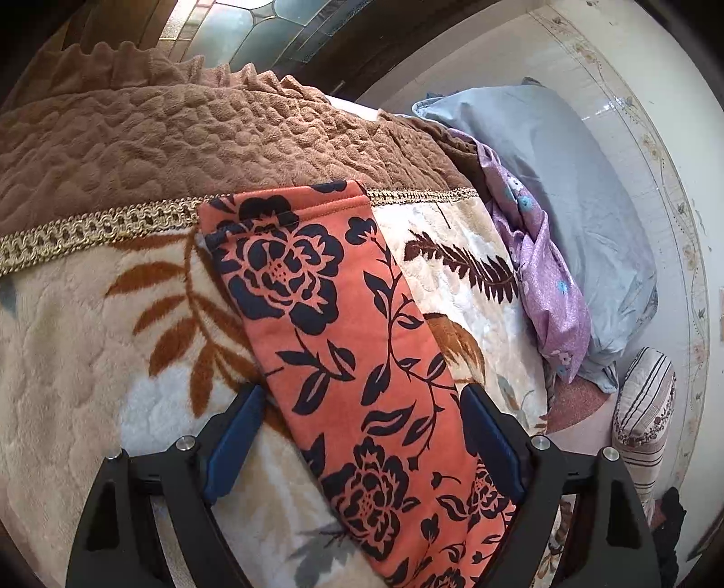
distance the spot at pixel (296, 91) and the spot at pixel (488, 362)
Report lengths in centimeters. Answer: 32.3 centimetres.
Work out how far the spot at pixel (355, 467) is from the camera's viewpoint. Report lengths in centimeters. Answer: 11.9 centimetres.
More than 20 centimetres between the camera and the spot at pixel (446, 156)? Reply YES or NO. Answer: YES.
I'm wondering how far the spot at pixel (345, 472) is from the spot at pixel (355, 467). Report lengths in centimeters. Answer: 0.6 centimetres.
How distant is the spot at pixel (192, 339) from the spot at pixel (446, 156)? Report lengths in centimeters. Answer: 35.7 centimetres.
